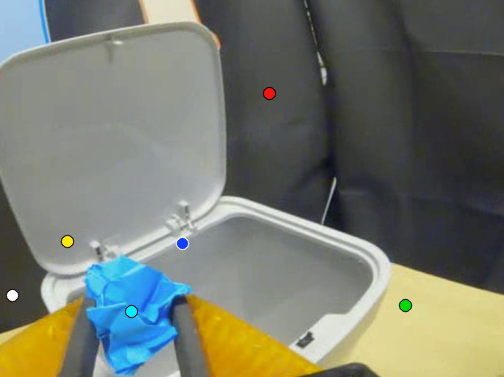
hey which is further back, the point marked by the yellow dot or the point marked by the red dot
the point marked by the red dot

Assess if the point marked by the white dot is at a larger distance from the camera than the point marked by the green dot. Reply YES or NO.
NO

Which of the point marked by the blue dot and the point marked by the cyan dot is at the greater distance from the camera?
the point marked by the blue dot

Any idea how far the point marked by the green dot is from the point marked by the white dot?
about 65.5 centimetres

